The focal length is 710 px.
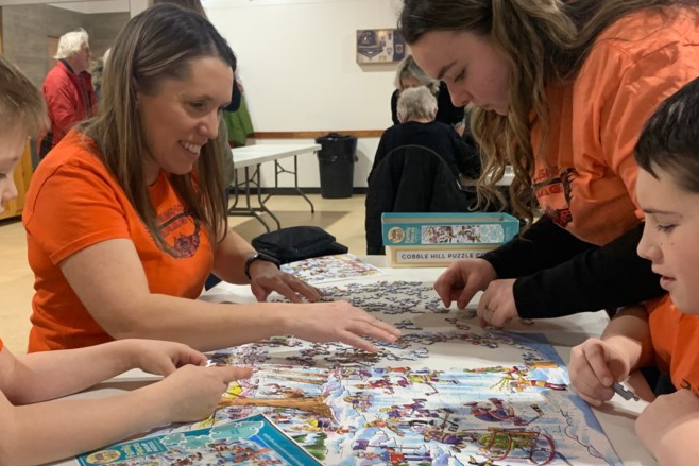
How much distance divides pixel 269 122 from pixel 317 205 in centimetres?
122

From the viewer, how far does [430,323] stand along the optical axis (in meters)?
1.37

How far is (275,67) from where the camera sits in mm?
7713

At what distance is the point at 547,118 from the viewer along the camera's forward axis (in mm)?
1202

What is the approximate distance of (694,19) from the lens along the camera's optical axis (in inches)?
42.1

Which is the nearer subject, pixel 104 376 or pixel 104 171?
pixel 104 376

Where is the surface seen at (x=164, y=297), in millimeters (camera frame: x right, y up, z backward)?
(-314, -110, -1195)

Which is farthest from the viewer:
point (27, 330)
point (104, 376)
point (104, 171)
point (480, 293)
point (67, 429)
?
point (27, 330)

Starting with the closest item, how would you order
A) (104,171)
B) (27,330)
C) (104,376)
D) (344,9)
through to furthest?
(104,376), (104,171), (27,330), (344,9)

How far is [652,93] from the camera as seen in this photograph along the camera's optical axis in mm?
996

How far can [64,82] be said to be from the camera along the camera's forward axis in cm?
525

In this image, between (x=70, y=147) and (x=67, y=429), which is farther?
(x=70, y=147)

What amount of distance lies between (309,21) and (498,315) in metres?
6.75

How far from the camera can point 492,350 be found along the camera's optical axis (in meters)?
1.20

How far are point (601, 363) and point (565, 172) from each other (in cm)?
37

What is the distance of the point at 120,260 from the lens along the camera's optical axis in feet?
3.87

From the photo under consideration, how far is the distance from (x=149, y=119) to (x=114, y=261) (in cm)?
32

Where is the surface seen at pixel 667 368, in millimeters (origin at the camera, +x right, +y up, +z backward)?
(461, -198, -1042)

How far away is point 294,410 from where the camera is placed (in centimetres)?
95

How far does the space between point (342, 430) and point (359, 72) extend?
6.95 metres

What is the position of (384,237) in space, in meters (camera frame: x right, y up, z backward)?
(0.08, -0.01, -1.76)

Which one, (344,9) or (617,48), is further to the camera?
(344,9)

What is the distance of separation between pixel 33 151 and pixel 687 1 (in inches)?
259
